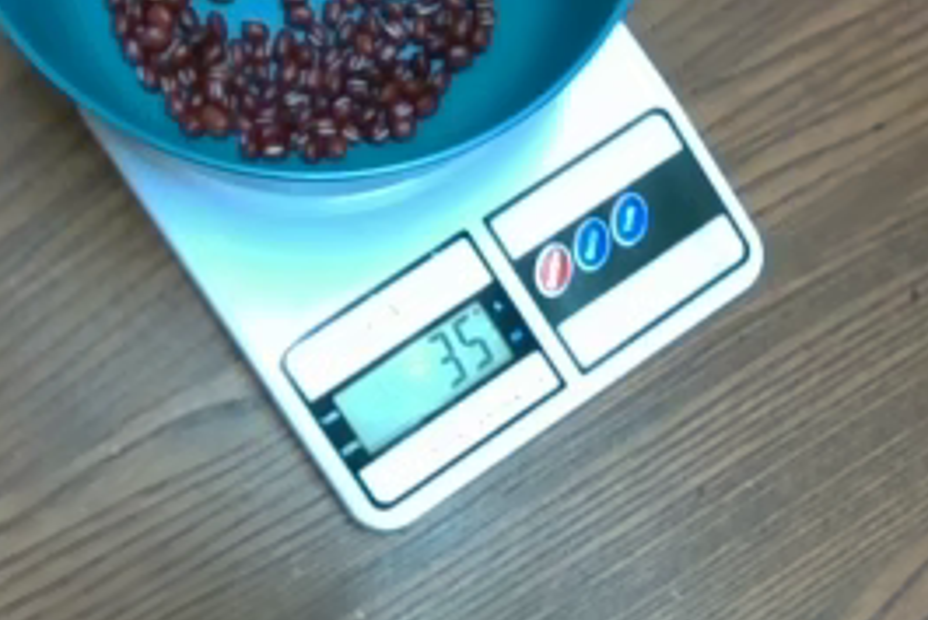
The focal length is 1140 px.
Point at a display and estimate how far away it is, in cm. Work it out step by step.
Pixel: (453, 359)
Edges: (352, 425), (495, 330)
Span in pixels = sqrt((495 - 352)^2 + (425 - 330)^2) = 172 px
Actual span ≈ 5.0 cm
Distance = focal length * actual span / span in pixels = 1140 * 5.0 / 172 = 33.1 cm
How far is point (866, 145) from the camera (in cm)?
37.9
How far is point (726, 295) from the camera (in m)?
0.352
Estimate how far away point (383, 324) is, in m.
0.331
